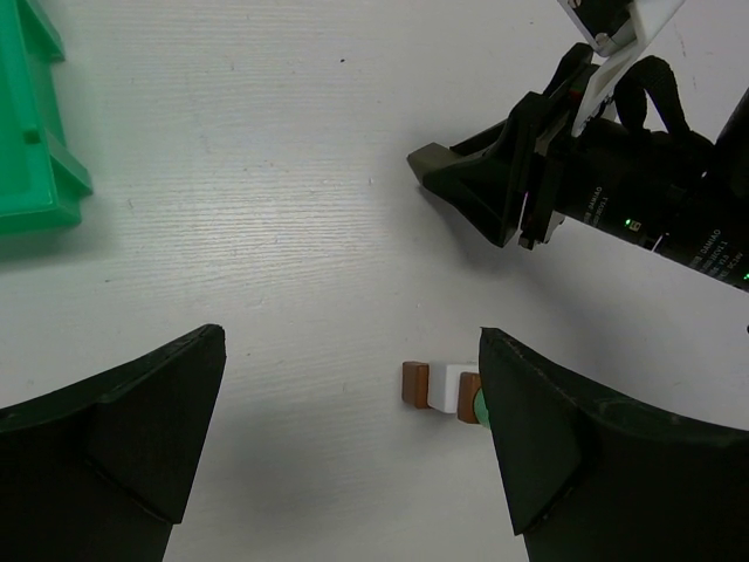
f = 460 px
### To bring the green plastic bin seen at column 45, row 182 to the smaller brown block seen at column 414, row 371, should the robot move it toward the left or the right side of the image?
Right

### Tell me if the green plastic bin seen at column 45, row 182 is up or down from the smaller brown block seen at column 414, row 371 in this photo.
Up

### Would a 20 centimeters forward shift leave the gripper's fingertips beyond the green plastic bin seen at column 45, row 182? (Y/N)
Y

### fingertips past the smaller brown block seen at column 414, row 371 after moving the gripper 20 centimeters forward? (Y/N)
Y

